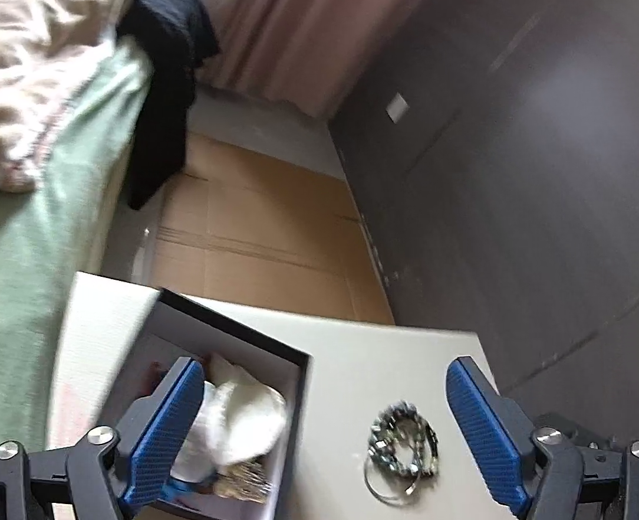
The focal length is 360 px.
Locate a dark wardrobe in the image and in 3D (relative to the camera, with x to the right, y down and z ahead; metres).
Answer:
[586,147], at (0.583, -0.247, 0.609)

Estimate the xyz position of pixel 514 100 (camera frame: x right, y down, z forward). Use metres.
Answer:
(0.516, -0.424, 0.792)

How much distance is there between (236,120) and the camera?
4.357 feet

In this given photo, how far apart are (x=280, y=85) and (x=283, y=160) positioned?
0.397 meters

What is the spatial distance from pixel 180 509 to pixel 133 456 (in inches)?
3.80

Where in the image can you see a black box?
(262,360)

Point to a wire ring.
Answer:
(403, 442)

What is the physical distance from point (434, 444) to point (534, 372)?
50.2 cm

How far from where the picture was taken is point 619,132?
0.534m

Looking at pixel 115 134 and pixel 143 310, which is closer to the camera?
pixel 143 310

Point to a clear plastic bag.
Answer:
(241,419)

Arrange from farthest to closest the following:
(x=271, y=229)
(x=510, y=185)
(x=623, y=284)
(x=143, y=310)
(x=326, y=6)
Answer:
1. (x=326, y=6)
2. (x=271, y=229)
3. (x=510, y=185)
4. (x=623, y=284)
5. (x=143, y=310)

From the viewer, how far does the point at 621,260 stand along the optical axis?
51.8cm

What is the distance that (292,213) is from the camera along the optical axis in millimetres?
1134

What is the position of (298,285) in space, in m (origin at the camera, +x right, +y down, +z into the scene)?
(-0.055, 0.069, 0.957)

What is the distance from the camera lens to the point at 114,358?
0.205 meters

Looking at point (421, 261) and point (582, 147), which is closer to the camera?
point (582, 147)

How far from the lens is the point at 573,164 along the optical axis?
0.636 meters

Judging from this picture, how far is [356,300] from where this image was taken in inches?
40.45

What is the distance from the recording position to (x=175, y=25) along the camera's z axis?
1.717 ft

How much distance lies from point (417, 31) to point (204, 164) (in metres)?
0.959
